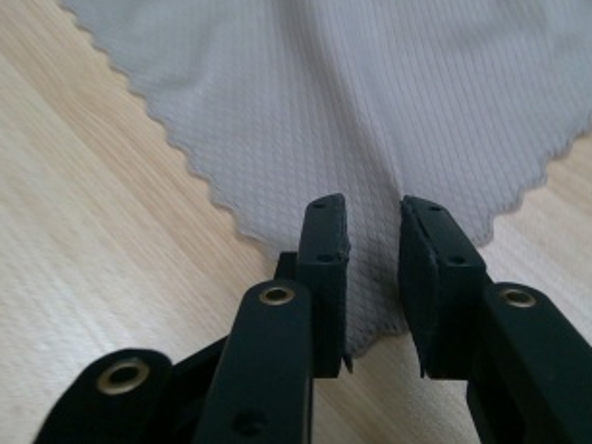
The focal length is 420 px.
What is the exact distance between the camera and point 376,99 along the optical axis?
140 mm

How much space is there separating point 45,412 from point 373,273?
0.284 ft

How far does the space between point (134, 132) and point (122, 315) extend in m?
0.061

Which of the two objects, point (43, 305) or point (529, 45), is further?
point (529, 45)

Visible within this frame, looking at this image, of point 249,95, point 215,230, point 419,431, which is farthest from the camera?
point 249,95

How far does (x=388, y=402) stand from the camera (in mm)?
103

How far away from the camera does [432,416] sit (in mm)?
101

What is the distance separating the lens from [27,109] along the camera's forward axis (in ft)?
0.490

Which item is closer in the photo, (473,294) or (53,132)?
(473,294)

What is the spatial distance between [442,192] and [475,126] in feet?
0.098

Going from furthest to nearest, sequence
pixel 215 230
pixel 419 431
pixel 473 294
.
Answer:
1. pixel 215 230
2. pixel 419 431
3. pixel 473 294

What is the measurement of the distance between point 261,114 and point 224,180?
2.7cm

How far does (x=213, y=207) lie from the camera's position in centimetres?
13.0

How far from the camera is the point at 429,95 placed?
14.2cm

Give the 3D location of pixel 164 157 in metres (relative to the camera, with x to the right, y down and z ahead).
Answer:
(-0.041, -0.021, 0.138)

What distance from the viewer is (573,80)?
14.2 cm

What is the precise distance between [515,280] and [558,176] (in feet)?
0.132

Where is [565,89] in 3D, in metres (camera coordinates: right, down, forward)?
(0.097, -0.047, 0.140)

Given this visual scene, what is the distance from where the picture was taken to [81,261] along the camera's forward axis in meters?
0.124

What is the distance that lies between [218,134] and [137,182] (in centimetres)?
2.9

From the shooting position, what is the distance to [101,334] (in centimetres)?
11.5

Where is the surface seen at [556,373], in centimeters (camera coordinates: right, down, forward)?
(3.4, 2.0, 5.1)

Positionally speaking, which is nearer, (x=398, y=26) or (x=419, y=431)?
(x=419, y=431)
